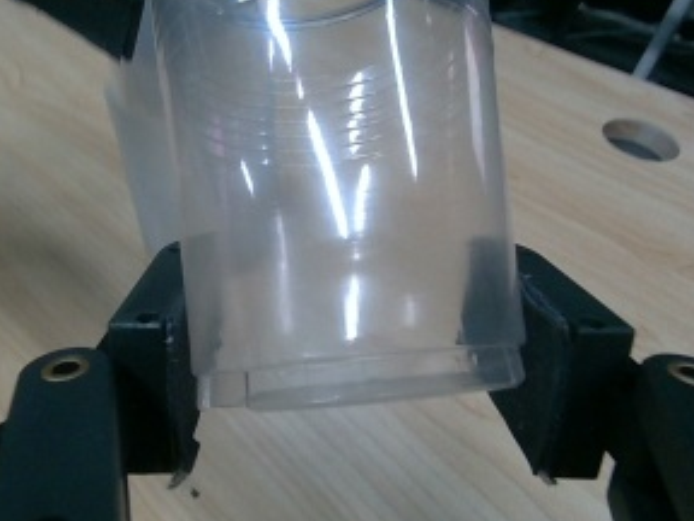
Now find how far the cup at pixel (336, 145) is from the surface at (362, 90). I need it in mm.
8 millimetres

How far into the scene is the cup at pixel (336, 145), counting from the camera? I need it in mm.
66 millimetres

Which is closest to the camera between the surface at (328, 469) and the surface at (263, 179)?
The surface at (263, 179)

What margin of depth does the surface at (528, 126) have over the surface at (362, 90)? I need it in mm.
316 millimetres

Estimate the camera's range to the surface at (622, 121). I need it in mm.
402 millimetres

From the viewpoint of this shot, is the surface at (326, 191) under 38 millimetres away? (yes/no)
No

